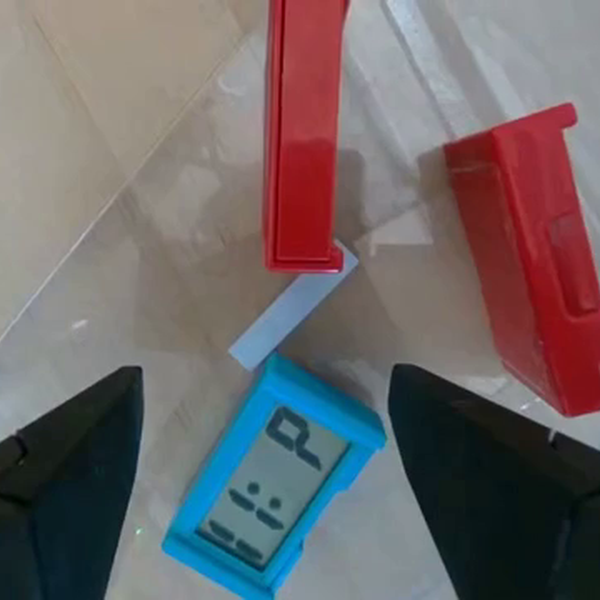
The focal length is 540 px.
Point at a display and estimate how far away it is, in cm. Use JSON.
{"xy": [274, 475], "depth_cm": 14.1}
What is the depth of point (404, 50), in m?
0.137
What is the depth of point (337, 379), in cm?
15.3
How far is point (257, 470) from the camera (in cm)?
14.2
